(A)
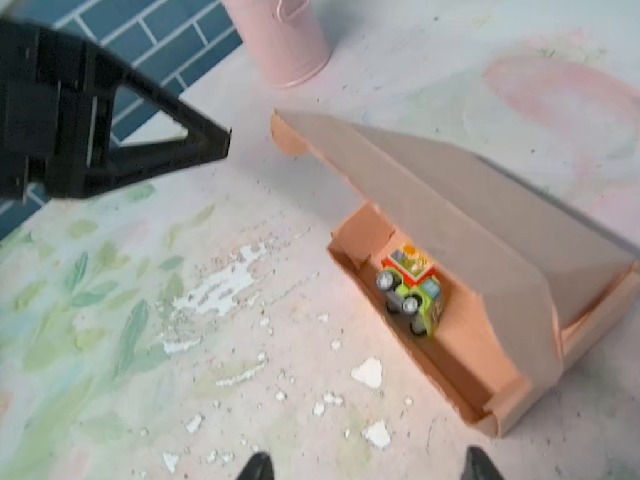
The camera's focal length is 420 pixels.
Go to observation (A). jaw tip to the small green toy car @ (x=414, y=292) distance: 7.0 inches
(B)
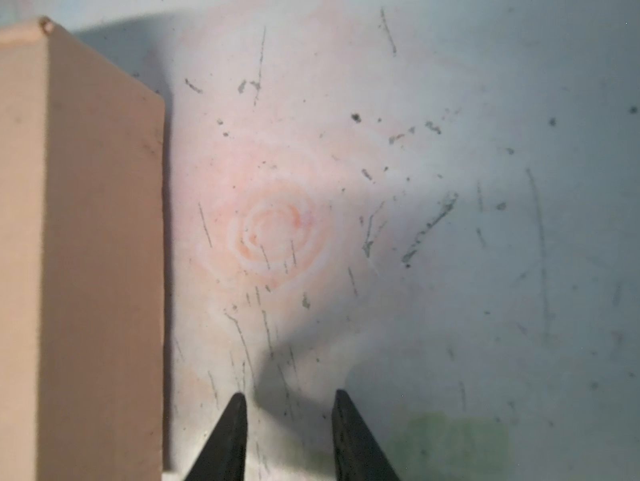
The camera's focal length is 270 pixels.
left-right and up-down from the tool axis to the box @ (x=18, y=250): left by 2.9 inches; up by 2.1 inches
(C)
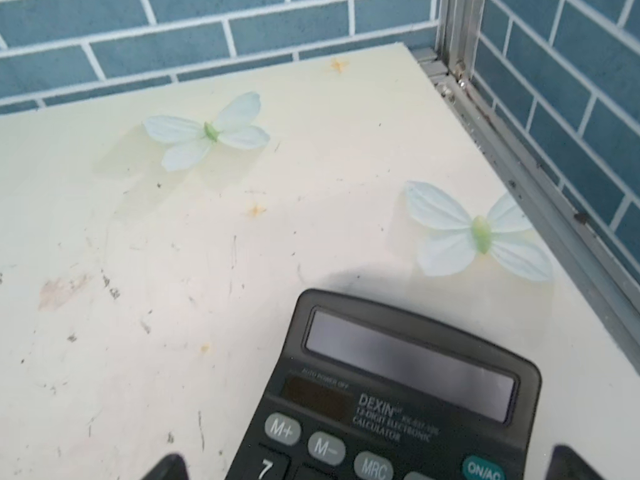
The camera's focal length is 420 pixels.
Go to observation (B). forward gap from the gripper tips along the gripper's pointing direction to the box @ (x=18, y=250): 0.3 inches
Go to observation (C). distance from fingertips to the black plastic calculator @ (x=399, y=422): 4.0 inches
